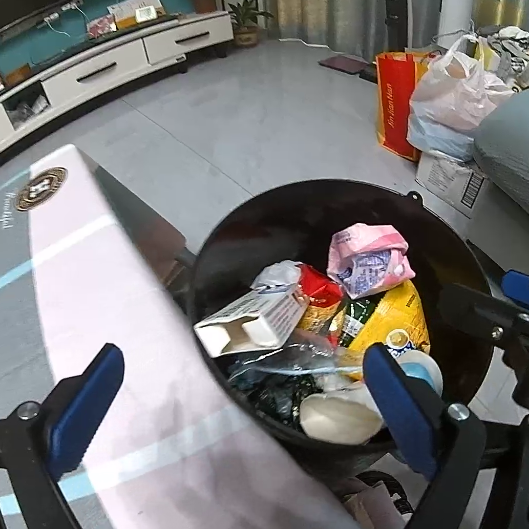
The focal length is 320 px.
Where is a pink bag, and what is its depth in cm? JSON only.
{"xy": [367, 256], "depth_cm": 25.5}
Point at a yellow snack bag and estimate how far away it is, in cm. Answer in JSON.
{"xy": [396, 323], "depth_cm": 23.8}
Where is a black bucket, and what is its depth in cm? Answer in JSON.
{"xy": [293, 221], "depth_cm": 28.7}
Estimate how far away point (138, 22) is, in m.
1.418
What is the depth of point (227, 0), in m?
1.700
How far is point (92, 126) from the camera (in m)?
1.384
